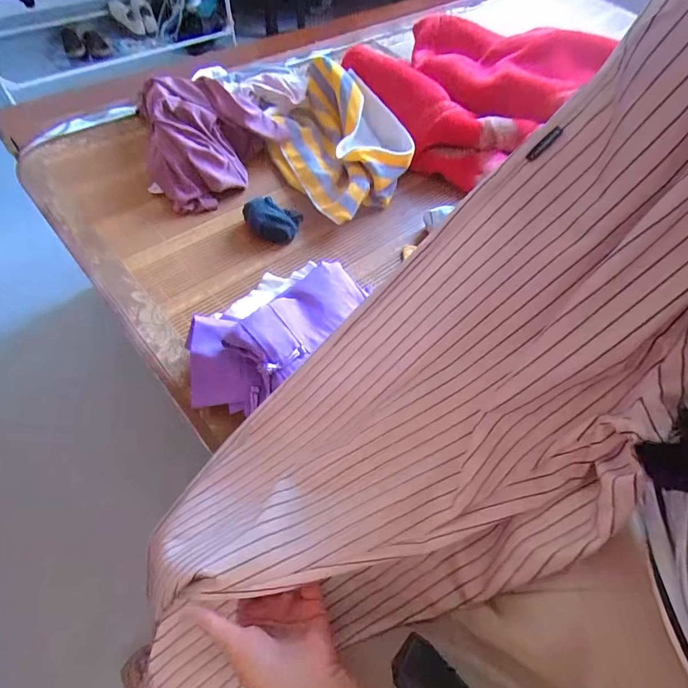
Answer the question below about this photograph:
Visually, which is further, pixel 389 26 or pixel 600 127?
pixel 389 26

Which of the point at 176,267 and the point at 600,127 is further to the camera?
the point at 176,267

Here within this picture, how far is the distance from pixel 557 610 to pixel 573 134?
0.320 meters

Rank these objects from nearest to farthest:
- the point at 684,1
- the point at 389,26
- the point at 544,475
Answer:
1. the point at 684,1
2. the point at 544,475
3. the point at 389,26

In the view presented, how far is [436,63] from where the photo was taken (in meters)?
0.774

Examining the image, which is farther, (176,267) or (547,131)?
(176,267)

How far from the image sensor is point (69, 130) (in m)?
0.786

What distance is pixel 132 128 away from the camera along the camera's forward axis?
0.847 m

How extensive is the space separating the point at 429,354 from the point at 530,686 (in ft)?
0.816

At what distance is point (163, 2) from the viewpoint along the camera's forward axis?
2.131m

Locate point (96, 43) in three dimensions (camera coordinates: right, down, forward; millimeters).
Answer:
(-1262, -1534, 2054)

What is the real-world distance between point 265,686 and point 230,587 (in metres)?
0.067

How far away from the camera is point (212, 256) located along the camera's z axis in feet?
2.139

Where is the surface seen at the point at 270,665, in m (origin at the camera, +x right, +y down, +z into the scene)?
(-0.052, 0.225, 0.296)

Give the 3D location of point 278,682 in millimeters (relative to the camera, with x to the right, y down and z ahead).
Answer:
(-45, 231, 290)

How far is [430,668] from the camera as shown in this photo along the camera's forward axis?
28.7 cm

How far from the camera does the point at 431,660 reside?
0.291m

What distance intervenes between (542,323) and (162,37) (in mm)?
2475

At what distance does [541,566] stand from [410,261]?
0.249m

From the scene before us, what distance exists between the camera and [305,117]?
827 mm

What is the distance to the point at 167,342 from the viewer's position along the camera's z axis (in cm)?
55.7

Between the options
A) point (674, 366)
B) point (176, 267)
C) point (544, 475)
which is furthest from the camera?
point (176, 267)

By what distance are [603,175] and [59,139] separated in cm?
92.1
